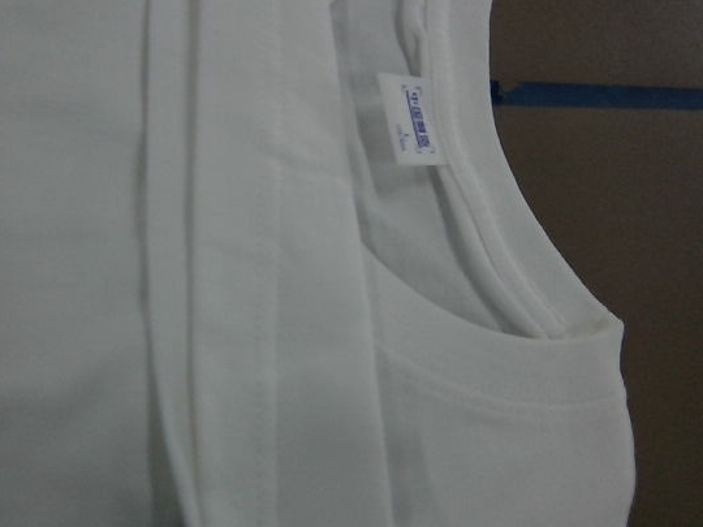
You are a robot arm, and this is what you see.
| the small label actual length | 30mm |
